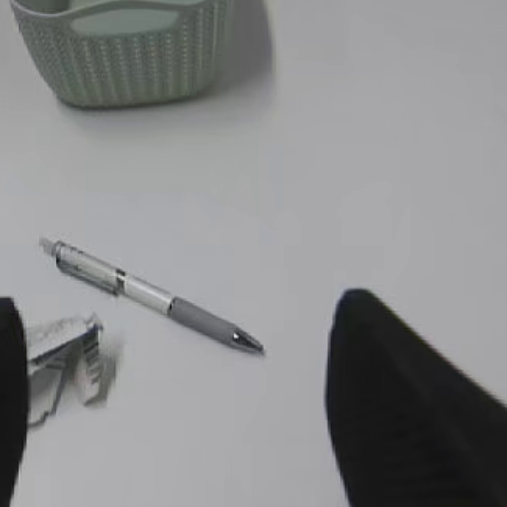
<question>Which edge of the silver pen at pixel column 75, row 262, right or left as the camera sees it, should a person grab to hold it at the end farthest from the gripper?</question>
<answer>left</answer>
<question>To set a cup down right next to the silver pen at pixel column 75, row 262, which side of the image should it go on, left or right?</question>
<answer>left</answer>
